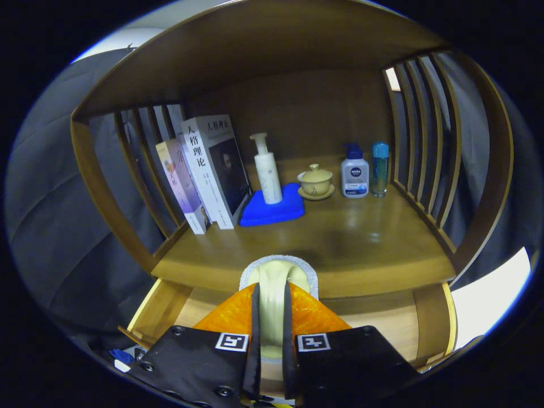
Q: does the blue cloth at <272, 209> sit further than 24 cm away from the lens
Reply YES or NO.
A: YES
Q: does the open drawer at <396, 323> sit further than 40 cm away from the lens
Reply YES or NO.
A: NO
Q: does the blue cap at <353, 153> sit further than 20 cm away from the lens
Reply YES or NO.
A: YES
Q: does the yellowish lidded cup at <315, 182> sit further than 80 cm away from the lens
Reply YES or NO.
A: NO
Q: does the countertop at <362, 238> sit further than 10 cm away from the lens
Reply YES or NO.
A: YES
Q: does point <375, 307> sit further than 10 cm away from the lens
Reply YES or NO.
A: YES
